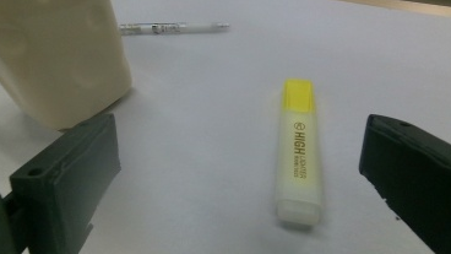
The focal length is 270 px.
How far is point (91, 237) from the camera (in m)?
0.144
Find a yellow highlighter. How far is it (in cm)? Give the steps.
Pixel: (300, 149)
Opposite edges: (278, 153), (318, 153)
Span in pixels = 318 - 278 = 40 px
Actual span ≈ 2.4 cm
Depth = focal length · actual span / span in pixels = 270 · 2.4 / 40 = 16.2 cm
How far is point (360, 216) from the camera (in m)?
0.144
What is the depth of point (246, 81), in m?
0.244
